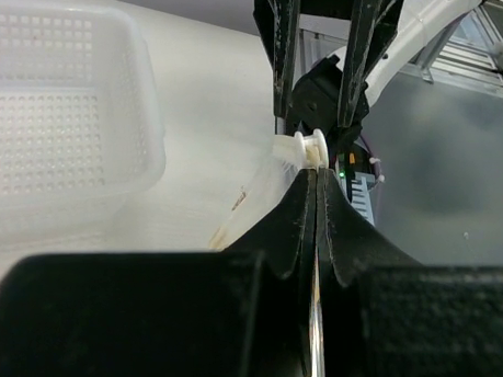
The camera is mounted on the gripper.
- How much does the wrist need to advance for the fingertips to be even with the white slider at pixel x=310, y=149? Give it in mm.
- 10 mm.
